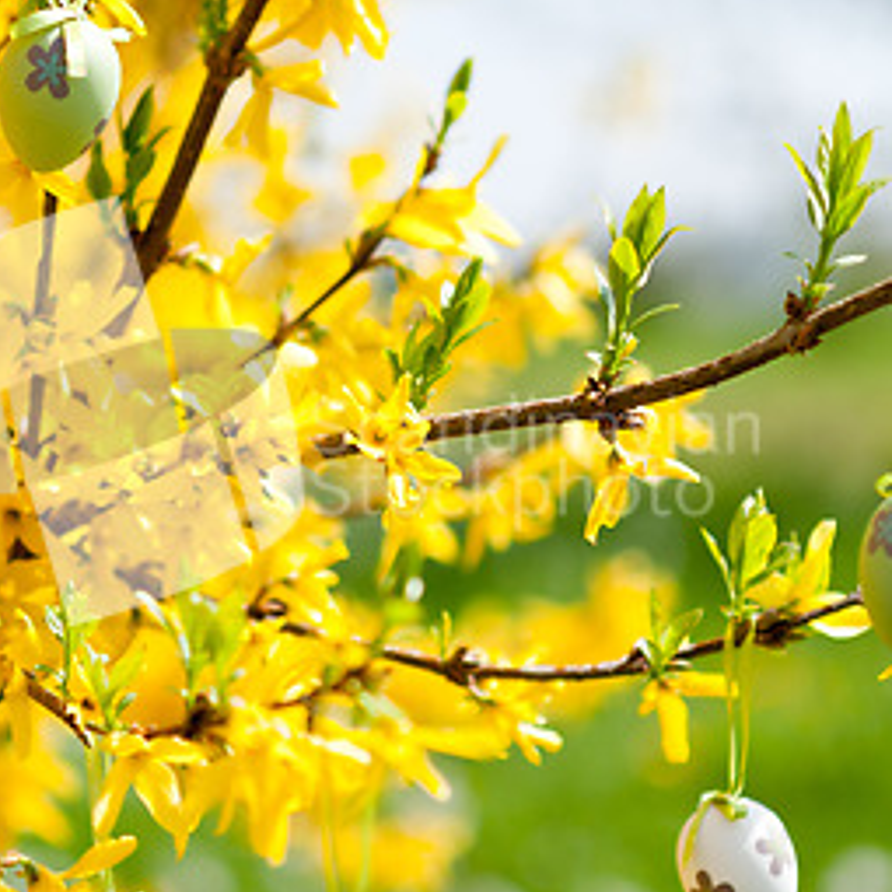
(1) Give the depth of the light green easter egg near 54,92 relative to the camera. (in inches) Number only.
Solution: 31
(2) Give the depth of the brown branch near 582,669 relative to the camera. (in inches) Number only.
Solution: 35
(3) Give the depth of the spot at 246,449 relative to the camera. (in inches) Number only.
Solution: 36
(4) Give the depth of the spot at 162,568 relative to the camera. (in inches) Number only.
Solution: 35
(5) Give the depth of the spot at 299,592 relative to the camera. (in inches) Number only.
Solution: 37
